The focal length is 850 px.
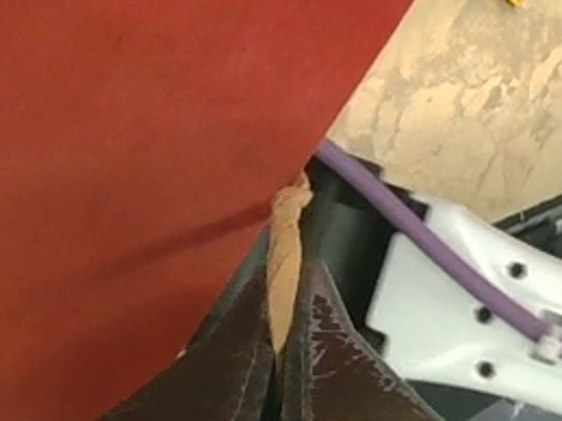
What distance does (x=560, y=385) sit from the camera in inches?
10.78

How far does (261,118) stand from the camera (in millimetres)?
183

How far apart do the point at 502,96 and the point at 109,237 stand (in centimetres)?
47.8

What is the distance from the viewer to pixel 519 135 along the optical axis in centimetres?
62.3

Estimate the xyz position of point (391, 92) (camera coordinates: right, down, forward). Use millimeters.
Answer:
(72, -77, 541)

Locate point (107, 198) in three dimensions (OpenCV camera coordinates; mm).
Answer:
(-36, -3, 178)

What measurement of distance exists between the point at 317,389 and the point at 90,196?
100mm

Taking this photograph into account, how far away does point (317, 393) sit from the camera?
0.09m

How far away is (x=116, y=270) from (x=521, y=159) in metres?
0.51

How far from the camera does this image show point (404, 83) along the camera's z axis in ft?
1.79

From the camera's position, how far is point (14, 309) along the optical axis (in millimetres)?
171

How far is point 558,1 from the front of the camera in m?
0.61

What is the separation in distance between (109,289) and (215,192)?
29mm

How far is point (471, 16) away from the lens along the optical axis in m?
0.57

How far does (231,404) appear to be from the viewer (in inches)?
3.40

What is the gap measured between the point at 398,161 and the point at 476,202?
0.289ft

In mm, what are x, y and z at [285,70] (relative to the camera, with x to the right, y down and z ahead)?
(1, -31, 186)

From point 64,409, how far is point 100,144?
0.05 meters
